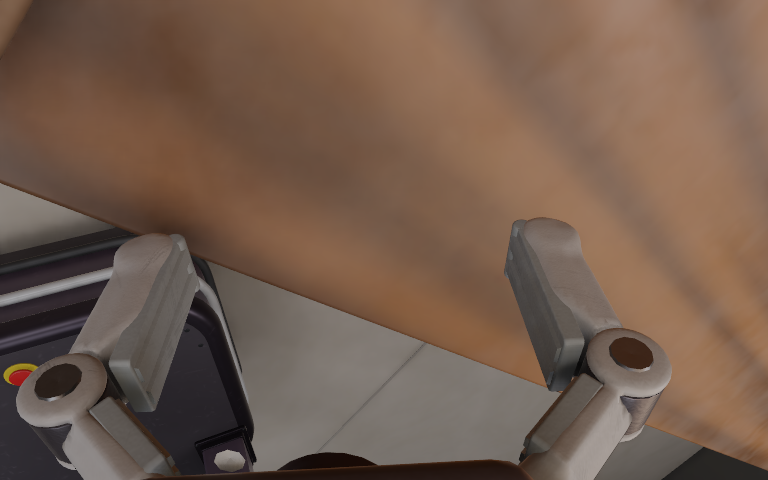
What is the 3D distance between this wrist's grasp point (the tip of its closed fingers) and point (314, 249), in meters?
0.028

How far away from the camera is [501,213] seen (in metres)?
0.165

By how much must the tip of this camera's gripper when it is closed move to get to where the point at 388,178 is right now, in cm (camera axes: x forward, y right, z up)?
(2.0, 0.8, 1.8)

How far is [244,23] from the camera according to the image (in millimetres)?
104

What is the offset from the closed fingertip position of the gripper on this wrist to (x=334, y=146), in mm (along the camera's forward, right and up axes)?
(8, -5, 25)

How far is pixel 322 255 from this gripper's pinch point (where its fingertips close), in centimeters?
2.9

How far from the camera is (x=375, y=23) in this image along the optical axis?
0.114m

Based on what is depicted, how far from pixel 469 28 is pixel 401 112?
2.4 cm

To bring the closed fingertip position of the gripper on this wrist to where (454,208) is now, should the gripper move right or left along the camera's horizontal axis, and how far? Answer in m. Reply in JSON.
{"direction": "right", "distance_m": 0.028}

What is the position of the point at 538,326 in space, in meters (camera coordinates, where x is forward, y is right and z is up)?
(0.103, 0.030, -0.017)

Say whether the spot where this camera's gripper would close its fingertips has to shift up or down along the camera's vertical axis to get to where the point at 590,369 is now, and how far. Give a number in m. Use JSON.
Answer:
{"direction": "down", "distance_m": 0.019}

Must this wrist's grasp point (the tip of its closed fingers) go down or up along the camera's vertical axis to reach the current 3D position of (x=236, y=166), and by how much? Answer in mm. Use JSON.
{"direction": "up", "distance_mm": 19}

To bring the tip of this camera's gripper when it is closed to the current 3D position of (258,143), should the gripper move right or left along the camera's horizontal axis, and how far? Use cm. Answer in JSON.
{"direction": "left", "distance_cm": 2.1}

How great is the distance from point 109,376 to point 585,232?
0.506 ft

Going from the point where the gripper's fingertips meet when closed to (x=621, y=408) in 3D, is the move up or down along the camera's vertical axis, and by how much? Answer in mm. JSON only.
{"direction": "down", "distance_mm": 24}

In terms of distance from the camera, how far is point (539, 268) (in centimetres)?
10.4

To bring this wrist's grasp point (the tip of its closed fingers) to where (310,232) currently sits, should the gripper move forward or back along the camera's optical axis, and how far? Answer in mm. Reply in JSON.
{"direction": "forward", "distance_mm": 21}

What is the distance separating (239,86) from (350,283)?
0.068m

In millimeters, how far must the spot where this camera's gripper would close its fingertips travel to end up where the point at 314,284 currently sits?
37

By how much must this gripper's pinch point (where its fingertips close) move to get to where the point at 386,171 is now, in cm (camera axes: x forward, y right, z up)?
(1.9, 0.8, 2.0)
